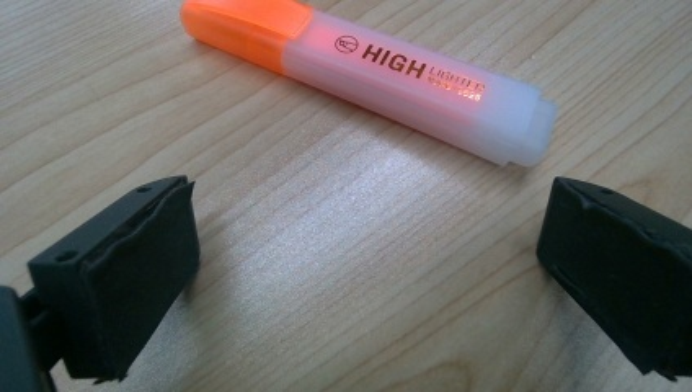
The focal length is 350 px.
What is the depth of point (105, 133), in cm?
11.0
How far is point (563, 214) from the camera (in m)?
0.077
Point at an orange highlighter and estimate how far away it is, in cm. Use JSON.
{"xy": [368, 77], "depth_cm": 10.3}
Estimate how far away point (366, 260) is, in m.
0.095
